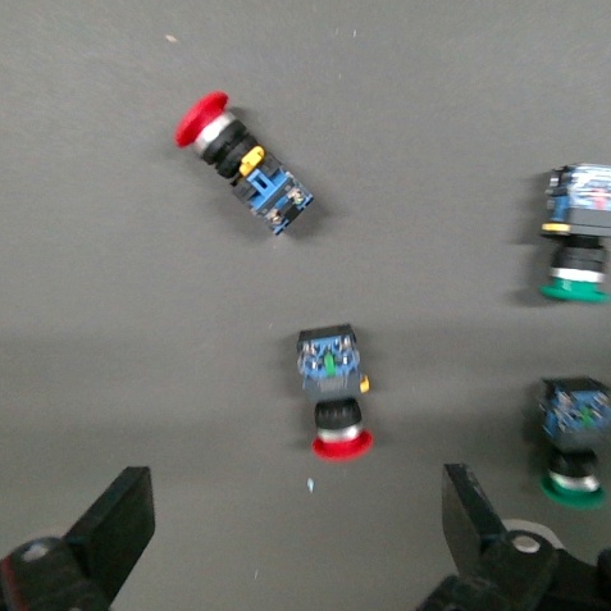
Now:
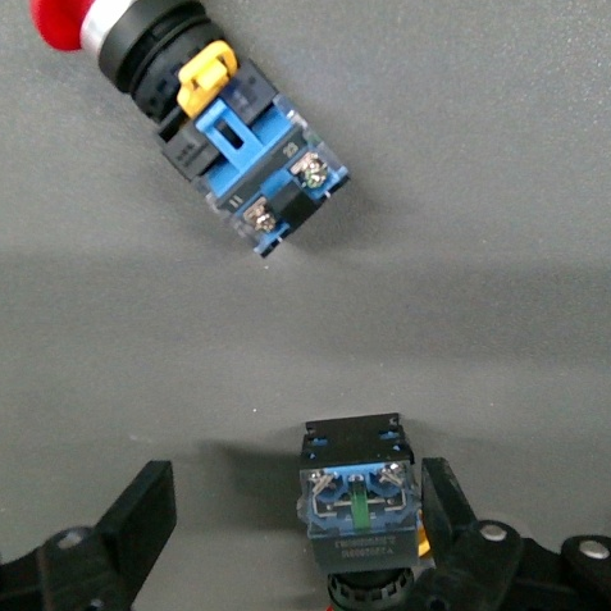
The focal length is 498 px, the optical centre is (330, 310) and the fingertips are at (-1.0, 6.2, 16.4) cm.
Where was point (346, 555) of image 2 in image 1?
[323, 390]
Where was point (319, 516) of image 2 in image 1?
[308, 370]
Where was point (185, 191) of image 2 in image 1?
[240, 208]
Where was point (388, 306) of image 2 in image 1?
[339, 264]
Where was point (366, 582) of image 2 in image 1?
[334, 405]
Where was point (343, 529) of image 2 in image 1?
[321, 376]
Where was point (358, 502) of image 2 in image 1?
[328, 359]
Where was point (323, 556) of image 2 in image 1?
[311, 391]
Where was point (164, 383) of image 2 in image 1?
[222, 313]
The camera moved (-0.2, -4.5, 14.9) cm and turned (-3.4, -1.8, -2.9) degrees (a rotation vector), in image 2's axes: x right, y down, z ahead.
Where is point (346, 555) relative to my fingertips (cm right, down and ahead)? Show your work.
Same point in image 1: (323, 390)
Lens distortion: small
Without the rotation = (323, 390) rotated by (3.4, 1.8, 2.9) degrees = (335, 360)
Shift in y = 360 - 555 = -195 px
Pixels from centre = 360 - 310 = 50 px
Depth = (focal length · move down - pixels from centre · move ahead) / shift = (498 · (-4.5) - 50 · 14.9) / (-195) = (-2241 - 745) / (-195) = -2986 / (-195) = 15.3 cm
Right of the camera = (x - centre x) · depth / focal length = (346 - 330) · 15.3 / 498 = 0.5 cm
Down from the camera = (y - centre y) · depth / focal length = (555 - 310) · 15.3 / 498 = 7.5 cm
Offset = (right, down, depth) - fingertips = (0.5, 7.5, 15.3) - (-1.0, 6.2, 16.4) = (1.5, 1.3, -1.1) cm
Between the fingers? maybe
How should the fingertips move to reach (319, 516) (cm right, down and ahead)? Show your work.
Same point in image 1: (308, 370)
Lens distortion: small
Without the rotation = (308, 370) rotated by (3.4, 1.8, 2.9) degrees = (321, 339)
Shift in y = 339 - 516 = -177 px
Pixels from centre = 339 - 310 = 29 px
Depth = (focal length · move down - pixels from centre · move ahead) / shift = (498 · (-4.5) - 29 · 14.9) / (-177) = (-2241 - 432.1) / (-177) = -2673.1 / (-177) = 15.1 cm
Right of the camera = (x - centre x) · depth / focal length = (319 - 330) · 15.1 / 498 = -0.3 cm
Down from the camera = (y - centre y) · depth / focal length = (516 - 310) · 15.1 / 498 = 6.2 cm
Offset = (right, down, depth) - fingertips = (-0.3, 6.2, 15.1) - (-1.0, 6.2, 16.4) = (0.7, 0.0, -1.3) cm
Between the fingers? yes
